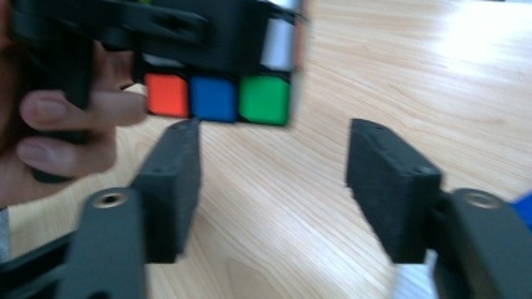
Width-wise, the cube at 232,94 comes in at 13 mm.
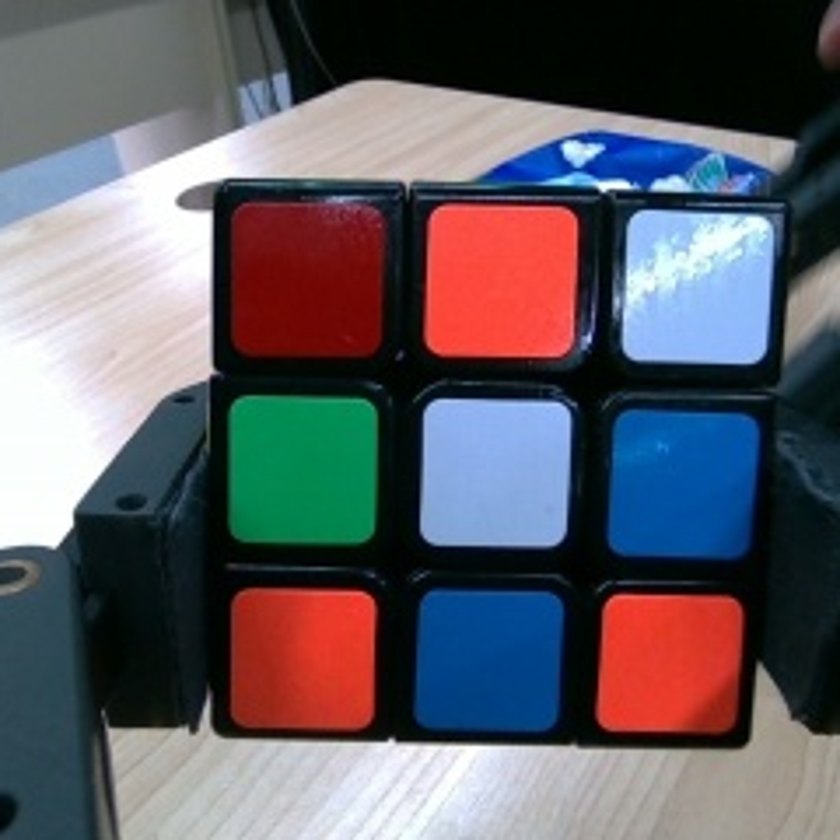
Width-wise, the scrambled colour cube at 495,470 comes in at 58 mm.
